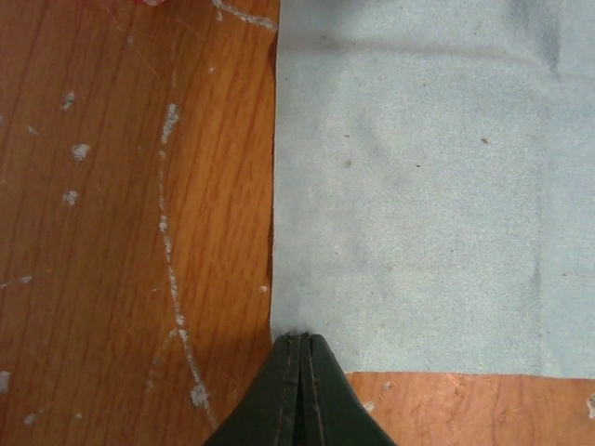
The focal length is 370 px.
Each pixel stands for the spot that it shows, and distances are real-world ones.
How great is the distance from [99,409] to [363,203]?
90 mm

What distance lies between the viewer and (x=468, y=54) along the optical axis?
97 millimetres

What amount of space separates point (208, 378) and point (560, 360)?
96mm

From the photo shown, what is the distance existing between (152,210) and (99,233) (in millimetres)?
15

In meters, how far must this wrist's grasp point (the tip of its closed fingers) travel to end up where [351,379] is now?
0.016

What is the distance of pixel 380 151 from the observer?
0.097 meters

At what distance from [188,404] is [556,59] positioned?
136mm

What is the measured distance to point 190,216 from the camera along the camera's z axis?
9.6 centimetres

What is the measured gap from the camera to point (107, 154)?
95 millimetres

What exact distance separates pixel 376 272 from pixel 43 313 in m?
0.089

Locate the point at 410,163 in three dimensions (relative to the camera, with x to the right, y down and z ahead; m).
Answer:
(0.031, -0.016, 0.097)

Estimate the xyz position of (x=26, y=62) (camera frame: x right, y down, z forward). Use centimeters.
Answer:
(-7.0, -4.2, 9.4)

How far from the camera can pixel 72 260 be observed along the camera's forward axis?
0.095 metres

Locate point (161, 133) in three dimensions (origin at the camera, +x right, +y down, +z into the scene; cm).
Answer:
(-3.5, -2.4, 9.5)

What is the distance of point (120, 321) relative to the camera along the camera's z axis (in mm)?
96

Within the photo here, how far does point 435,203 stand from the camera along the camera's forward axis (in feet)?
0.319

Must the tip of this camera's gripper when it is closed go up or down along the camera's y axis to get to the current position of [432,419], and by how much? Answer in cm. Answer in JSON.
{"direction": "down", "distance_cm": 1.9}

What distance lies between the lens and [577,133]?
98 mm

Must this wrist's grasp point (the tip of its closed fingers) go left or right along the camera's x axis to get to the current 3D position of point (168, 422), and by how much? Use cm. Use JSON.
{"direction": "left", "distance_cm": 3.5}

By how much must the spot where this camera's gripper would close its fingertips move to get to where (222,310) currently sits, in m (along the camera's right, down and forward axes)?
(-0.020, -0.012, 0.002)

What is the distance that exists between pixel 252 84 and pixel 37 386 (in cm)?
9.8

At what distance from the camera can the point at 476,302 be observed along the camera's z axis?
98 millimetres
